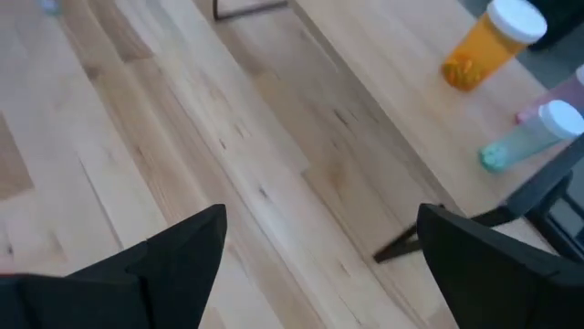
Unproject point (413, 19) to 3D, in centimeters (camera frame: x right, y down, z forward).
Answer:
(12.3, -15.1, 30.2)

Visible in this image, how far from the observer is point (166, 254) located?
0.220 ft

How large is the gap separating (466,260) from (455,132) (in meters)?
0.20

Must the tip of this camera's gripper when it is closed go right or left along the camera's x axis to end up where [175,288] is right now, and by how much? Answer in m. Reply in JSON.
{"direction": "left", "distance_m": 0.039}

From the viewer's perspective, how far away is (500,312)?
0.225 ft

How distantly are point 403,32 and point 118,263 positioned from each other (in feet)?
1.01

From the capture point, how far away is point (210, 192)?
0.32m

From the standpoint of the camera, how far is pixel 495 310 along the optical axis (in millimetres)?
70

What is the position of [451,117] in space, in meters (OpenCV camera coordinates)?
(0.134, -0.041, 0.252)

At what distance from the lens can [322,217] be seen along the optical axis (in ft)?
1.12

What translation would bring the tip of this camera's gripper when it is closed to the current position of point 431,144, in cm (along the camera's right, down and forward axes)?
(9.7, -3.5, 12.3)

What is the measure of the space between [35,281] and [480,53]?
30.2cm

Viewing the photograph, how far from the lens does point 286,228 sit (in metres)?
0.33

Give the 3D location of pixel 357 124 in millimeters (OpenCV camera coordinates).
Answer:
(88, -57, 415)

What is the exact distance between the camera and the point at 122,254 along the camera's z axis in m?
0.07

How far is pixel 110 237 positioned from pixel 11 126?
162 millimetres

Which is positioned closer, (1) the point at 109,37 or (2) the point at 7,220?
(2) the point at 7,220

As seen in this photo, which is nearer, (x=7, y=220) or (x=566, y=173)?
(x=566, y=173)

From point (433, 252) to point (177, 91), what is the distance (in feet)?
1.17

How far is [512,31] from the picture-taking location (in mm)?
219

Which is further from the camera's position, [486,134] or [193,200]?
[193,200]

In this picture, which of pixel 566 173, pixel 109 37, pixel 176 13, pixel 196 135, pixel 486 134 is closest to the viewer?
pixel 566 173

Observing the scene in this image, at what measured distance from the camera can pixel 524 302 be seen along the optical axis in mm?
62

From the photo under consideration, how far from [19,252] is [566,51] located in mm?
3273

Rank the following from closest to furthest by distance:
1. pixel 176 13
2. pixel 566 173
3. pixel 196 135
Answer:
1. pixel 566 173
2. pixel 196 135
3. pixel 176 13

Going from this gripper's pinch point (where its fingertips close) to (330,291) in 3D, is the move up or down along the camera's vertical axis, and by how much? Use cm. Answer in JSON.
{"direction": "down", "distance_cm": 11.3}

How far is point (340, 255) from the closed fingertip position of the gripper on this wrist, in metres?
0.24
